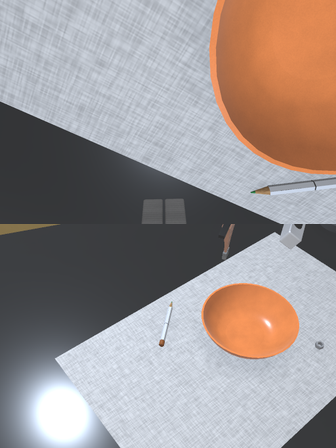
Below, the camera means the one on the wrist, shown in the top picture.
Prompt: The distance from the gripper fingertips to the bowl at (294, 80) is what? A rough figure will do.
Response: 119 mm

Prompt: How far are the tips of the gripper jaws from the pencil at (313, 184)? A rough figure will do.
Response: 159 mm

